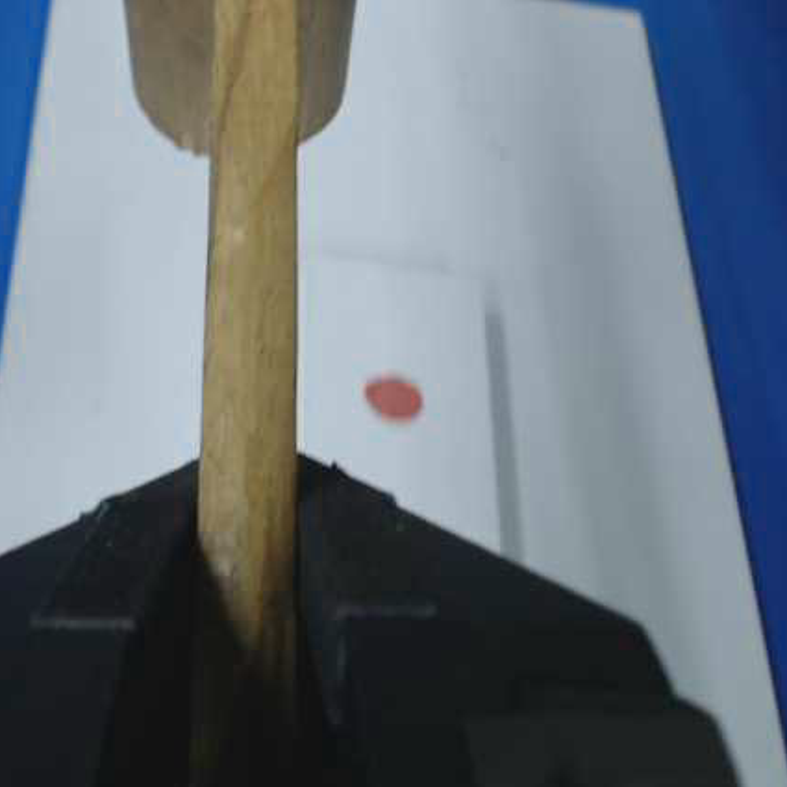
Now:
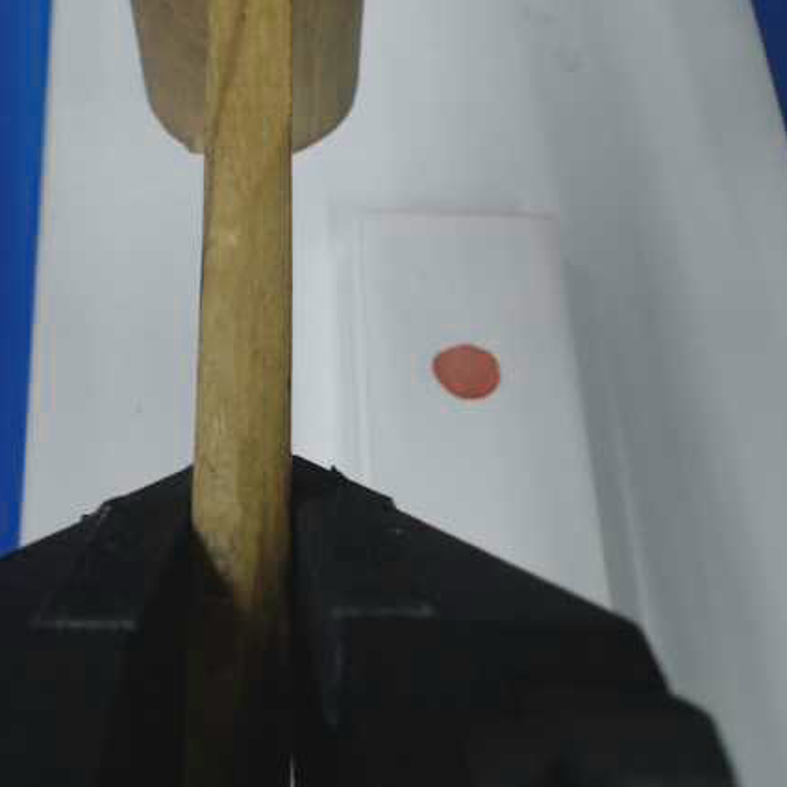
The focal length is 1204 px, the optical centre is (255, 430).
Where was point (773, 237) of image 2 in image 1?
[663, 310]
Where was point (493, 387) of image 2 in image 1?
[416, 413]
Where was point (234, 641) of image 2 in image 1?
moved
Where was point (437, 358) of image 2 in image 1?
[369, 383]
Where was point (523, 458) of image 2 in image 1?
[439, 475]
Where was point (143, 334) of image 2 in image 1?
[104, 344]
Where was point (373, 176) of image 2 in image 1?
[318, 225]
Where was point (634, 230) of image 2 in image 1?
[544, 293]
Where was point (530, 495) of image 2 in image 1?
[444, 507]
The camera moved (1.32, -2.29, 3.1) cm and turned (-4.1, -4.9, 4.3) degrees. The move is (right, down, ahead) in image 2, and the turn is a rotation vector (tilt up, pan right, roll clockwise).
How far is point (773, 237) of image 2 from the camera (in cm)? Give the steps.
Match in image 1: (663, 310)
Lens distortion: small
Corrected for the turn = (663, 310) rotated by (4.1, 4.9, -4.3) degrees = (773, 181)
Parallax in y = 181 − 237 = -56 px
Pixels from centre = 181 − 430 = -249 px
Depth = (focal length × move down − pixels from centre × move ahead) / parallax = (1204 × (-2.29) − (-249) × 3.1) / (-56) = (-2757.16 − (-771.9)) / (-56) = -1985.26 / (-56) = 35.5 cm
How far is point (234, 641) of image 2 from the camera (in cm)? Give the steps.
Match in image 1: it moved, so can't triangulate
Depth by eye ≈ 12.0 cm
